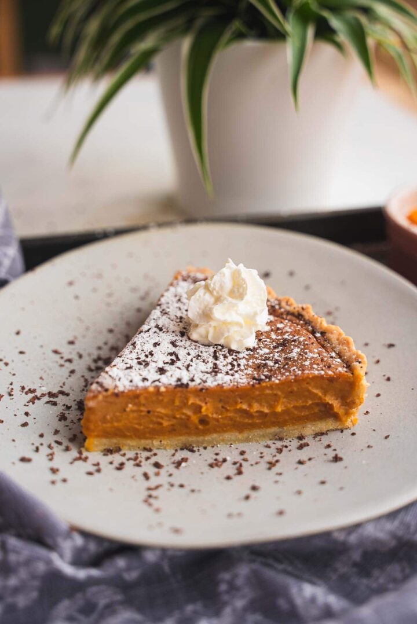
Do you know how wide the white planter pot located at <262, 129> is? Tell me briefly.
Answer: About 5.1 inches.
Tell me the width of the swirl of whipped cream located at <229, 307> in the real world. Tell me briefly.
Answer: The swirl of whipped cream located at <229, 307>: about 1.5 inches.
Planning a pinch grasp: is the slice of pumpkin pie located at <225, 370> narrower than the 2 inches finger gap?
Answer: nope
